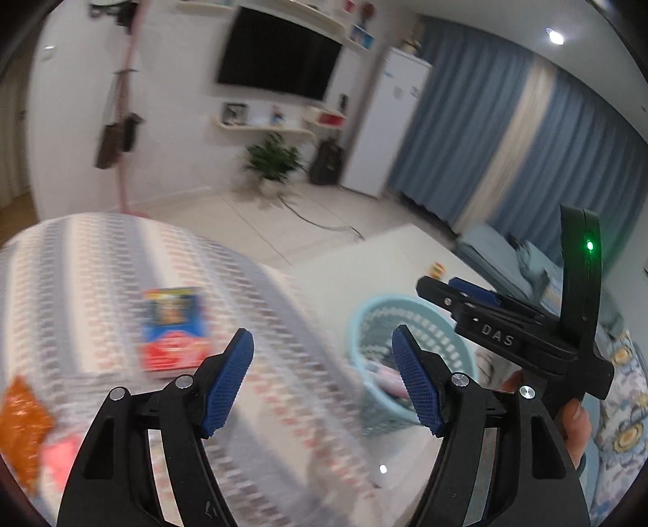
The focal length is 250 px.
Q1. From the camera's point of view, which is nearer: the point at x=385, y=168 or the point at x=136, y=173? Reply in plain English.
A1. Going with the point at x=136, y=173.

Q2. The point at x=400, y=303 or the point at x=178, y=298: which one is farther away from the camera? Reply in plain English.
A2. the point at x=400, y=303

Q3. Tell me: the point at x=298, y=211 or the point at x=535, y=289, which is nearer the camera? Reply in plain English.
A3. Should be the point at x=535, y=289.

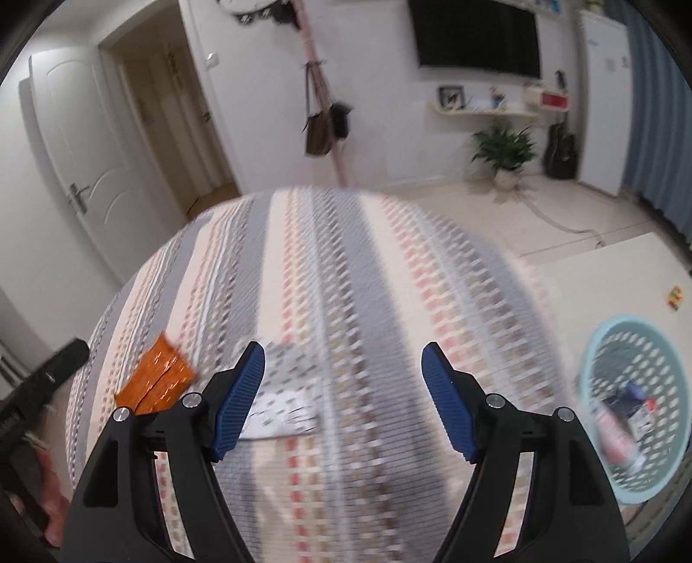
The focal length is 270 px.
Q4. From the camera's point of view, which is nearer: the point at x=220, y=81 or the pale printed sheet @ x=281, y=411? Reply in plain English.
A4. Going with the pale printed sheet @ x=281, y=411.

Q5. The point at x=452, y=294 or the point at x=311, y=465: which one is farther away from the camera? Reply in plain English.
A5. the point at x=452, y=294

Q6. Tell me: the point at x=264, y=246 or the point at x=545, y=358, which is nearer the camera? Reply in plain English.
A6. Should be the point at x=545, y=358.

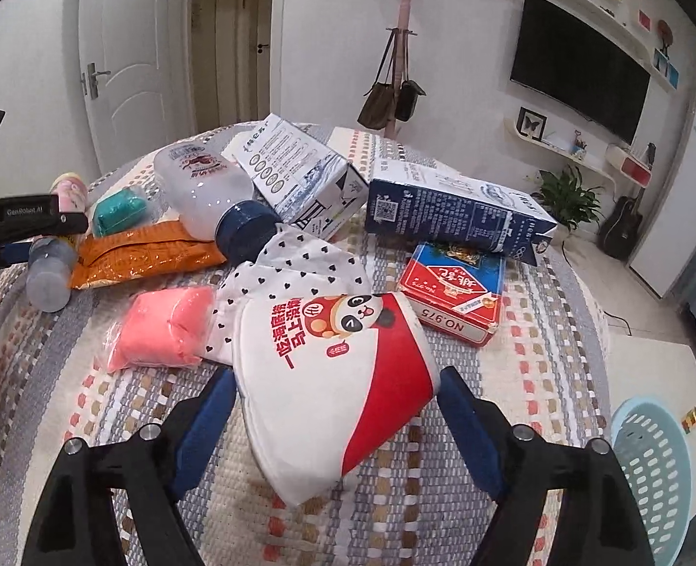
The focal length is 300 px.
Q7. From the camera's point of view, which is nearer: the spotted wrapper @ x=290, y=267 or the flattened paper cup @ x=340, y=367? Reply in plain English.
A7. Going with the flattened paper cup.

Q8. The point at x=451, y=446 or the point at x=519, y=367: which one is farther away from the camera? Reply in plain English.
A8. the point at x=519, y=367

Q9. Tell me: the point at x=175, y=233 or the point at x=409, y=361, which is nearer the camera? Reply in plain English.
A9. Should be the point at x=409, y=361.

